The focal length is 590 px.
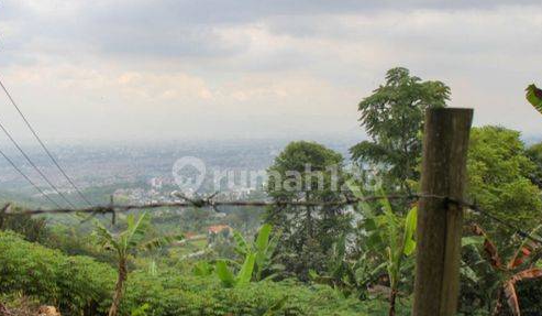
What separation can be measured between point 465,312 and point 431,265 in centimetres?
776

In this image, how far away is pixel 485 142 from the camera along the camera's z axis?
38.1ft

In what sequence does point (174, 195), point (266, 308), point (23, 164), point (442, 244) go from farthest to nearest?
point (23, 164)
point (266, 308)
point (174, 195)
point (442, 244)

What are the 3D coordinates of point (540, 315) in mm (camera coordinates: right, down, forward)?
(4037, 2356, 8690)

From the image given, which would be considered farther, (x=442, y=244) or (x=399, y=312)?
(x=399, y=312)

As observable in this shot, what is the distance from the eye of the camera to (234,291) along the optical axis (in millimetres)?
6774

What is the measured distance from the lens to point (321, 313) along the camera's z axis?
6.29 metres

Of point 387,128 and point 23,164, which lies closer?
point 387,128

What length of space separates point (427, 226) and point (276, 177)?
14980mm

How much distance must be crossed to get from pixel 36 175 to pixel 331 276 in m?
11.3

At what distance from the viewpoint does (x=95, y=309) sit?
24.4 feet

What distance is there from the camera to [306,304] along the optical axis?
6.59 meters

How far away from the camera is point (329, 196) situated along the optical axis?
16.2 m

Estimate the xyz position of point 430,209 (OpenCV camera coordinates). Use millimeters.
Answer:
(503, 163, 1845)

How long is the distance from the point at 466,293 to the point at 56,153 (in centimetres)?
2403

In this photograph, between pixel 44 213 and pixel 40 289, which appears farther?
pixel 40 289

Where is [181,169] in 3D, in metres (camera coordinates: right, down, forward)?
(-2.95, 0.37, 19.50)

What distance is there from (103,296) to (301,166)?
992 centimetres

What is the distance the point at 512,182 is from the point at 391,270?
5441mm

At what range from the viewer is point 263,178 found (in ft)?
61.8

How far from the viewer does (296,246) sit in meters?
15.5

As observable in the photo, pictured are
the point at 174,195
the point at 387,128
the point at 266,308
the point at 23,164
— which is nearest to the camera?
the point at 174,195

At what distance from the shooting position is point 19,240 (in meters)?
7.33
